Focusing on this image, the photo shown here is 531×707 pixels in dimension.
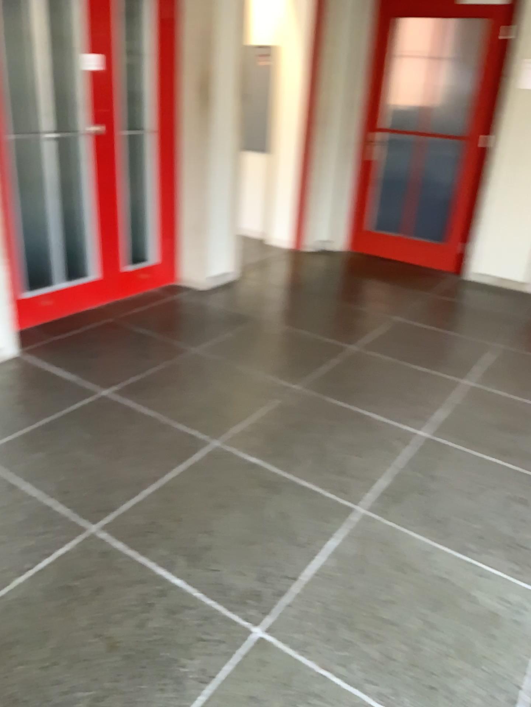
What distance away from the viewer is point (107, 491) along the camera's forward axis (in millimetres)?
2211

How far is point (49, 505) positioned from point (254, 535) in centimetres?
74

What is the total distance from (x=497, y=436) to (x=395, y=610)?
4.11 ft

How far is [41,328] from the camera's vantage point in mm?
3486

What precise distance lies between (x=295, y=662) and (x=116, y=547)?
27.6 inches

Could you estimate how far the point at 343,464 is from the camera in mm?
2492

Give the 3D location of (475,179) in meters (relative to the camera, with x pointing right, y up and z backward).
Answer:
(1.72, 1.42, -4.90)

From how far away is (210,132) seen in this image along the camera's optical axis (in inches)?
160

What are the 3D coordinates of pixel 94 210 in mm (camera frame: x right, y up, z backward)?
(-1061, 871, -3658)

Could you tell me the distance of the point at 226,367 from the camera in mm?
3234

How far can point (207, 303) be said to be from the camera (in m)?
4.14

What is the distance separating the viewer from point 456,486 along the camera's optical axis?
2.41 meters

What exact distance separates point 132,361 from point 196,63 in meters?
2.05

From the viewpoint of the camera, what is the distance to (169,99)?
4.02m

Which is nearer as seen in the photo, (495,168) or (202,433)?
(202,433)

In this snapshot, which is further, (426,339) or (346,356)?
(426,339)

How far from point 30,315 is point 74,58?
1.45 m

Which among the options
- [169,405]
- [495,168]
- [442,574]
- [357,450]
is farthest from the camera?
[495,168]

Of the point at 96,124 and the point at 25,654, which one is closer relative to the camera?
the point at 25,654

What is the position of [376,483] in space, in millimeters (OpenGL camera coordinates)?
(439, -530, -2387)

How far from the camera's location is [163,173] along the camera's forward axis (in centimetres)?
425

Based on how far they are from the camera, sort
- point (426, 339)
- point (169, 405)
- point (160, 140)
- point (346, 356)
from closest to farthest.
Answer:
point (169, 405) → point (346, 356) → point (426, 339) → point (160, 140)

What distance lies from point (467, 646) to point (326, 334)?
7.47 ft
